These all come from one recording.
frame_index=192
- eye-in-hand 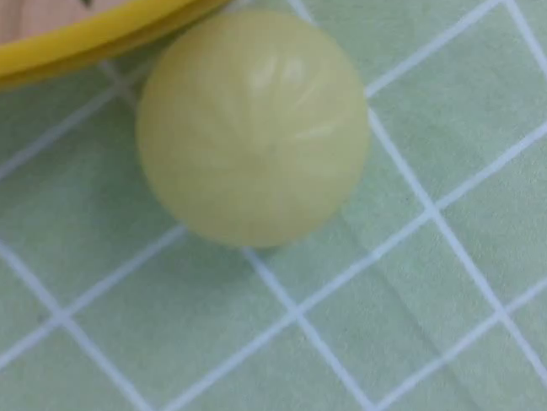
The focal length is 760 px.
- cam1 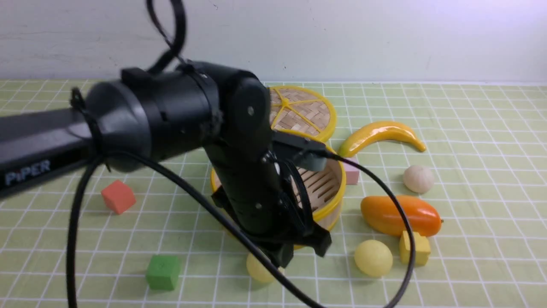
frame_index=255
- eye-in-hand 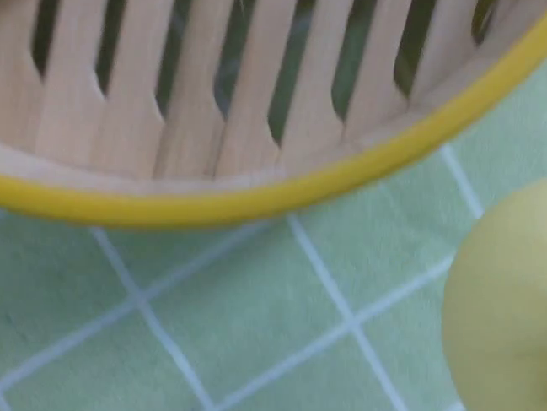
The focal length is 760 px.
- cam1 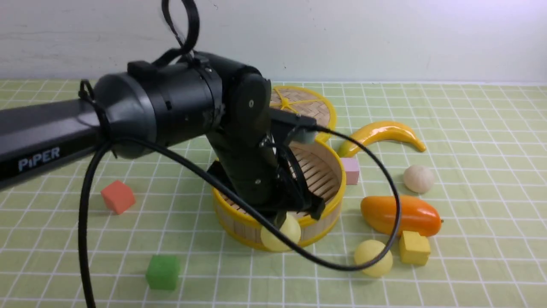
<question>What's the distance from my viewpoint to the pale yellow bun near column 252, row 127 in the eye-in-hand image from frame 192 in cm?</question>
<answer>~16.5 cm</answer>
